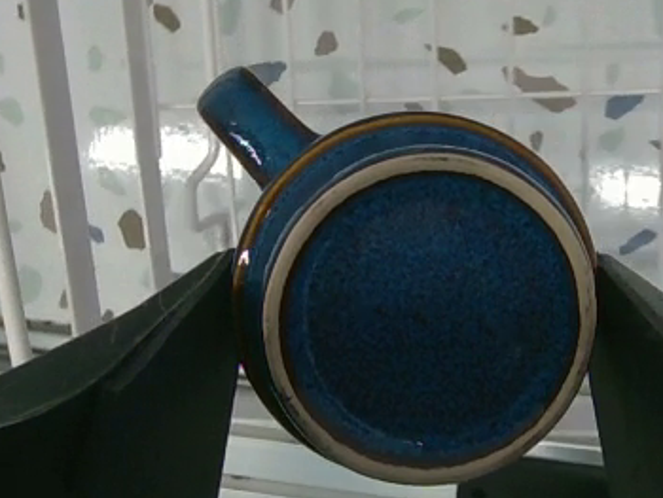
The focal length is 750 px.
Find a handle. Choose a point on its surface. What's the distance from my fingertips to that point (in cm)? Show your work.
Where the fingertips would meet: at (415, 273), depth ≈ 14.9 cm
Handle: at (256, 124), depth ≈ 14.5 cm
Ahead = object depth − fingertip depth = 14.5 − 14.9 = -0.4 cm
Right of the fingertips ≈ -3.1 cm
Down from the fingertips ≈ -3.0 cm
Total distance = √(ahead² + right² + down²) = √((-0.4)² + (-3.1)² + (-3.0)²) = 4.3 cm
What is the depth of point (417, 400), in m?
0.113
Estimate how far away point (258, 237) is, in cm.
11.9
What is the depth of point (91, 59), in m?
0.324
